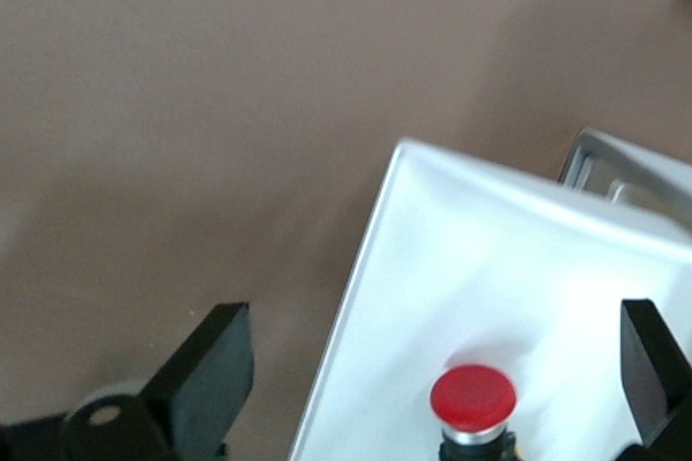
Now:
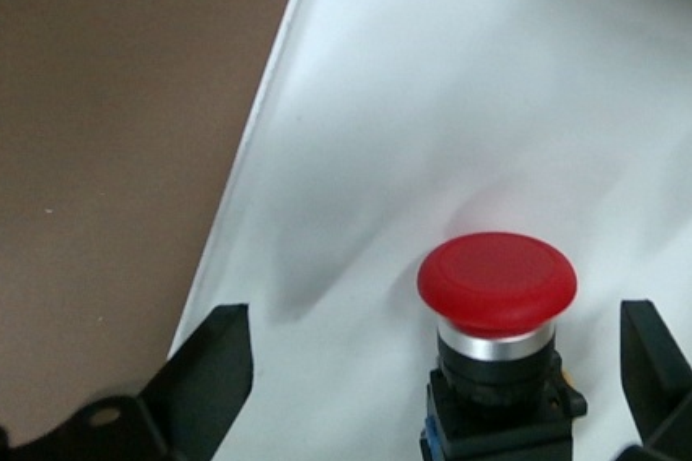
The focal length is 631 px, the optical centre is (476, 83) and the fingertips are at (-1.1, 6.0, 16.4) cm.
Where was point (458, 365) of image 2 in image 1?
[452, 447]
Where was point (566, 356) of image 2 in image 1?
[520, 435]
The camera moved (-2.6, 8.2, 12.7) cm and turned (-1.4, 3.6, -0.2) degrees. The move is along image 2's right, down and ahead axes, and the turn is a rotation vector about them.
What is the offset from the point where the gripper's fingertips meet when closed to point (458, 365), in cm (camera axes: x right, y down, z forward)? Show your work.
Match in image 1: (452, 447)
Lens distortion: too large to triangulate
Estimated depth ~ 15.3 cm
Right of the camera = (x - centre x) * depth / focal length = (458 - 476) * 15.3 / 631 = -0.4 cm
Down from the camera = (y - centre y) * depth / focal length = (365 - 83) * 15.3 / 631 = 6.8 cm
Offset = (right, down, depth) - fingertips = (-0.4, 6.8, 15.3) - (-1.1, 6.0, 16.4) = (0.7, 0.8, -1.1) cm
Would closing now pinch that exact spot? yes
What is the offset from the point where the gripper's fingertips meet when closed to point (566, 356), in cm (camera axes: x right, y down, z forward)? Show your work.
Match in image 1: (520, 435)
Lens distortion: small
With the camera's turn undone = (520, 435) rotated by (1.4, -3.6, 0.2) degrees = (479, 414)
Shift in x = 479 - 566 = -87 px
Pixels from centre = 479 - 476 = 3 px
Depth = (focal length * move right - pixels from centre * move ahead) / shift = (631 * (-2.6) - 3 * 12.7) / (-87) = (-1640.6 - 38.1) / (-87) = -1678.7 / (-87) = 19.3 cm
Right of the camera = (x - centre x) * depth / focal length = (566 - 476) * 19.3 / 631 = 2.8 cm
Down from the camera = (y - centre y) * depth / focal length = (356 - 83) * 19.3 / 631 = 8.4 cm
Offset = (right, down, depth) - fingertips = (2.8, 8.4, 19.3) - (-1.1, 6.0, 16.4) = (3.9, 2.4, 2.9) cm
Would closing now pinch that exact spot? no
